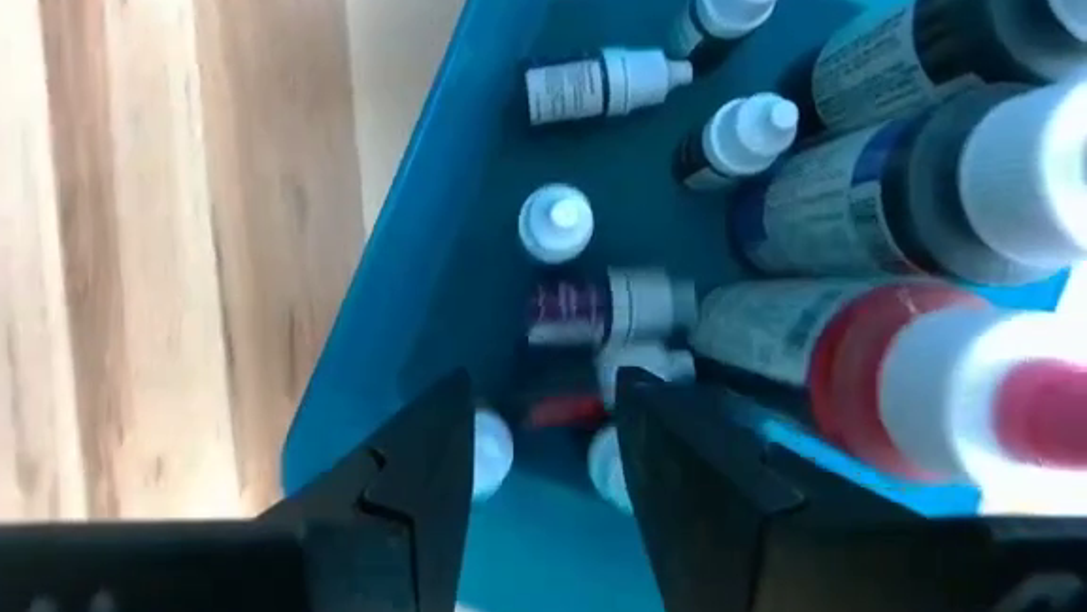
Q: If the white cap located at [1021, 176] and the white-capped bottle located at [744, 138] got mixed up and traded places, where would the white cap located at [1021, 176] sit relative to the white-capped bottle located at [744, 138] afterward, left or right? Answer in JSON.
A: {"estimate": "left"}
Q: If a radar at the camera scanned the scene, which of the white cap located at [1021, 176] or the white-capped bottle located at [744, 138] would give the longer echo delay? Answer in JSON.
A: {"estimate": "the white-capped bottle"}
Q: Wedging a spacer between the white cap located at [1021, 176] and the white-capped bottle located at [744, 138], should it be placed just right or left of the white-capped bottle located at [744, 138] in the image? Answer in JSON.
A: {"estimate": "right"}
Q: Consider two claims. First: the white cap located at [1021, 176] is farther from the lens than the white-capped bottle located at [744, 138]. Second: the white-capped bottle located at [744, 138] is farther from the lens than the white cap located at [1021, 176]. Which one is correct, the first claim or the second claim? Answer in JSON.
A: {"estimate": "the second claim"}
